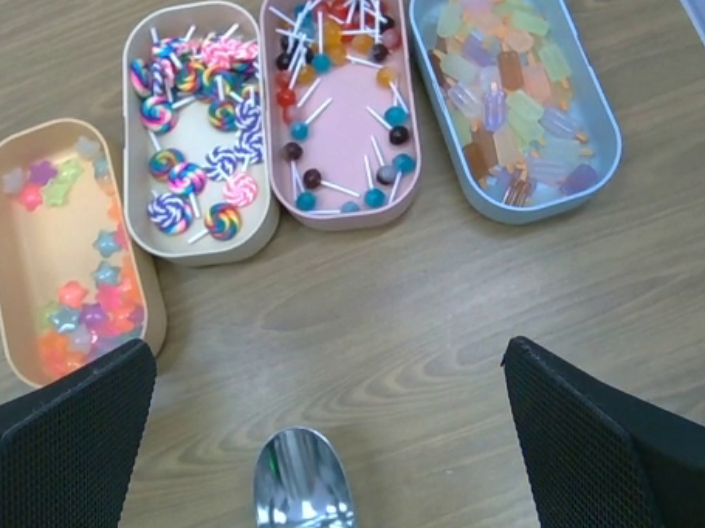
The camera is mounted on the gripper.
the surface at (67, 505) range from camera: 4.1 in
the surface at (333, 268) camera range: 17.1 in
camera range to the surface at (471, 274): 16.7 in
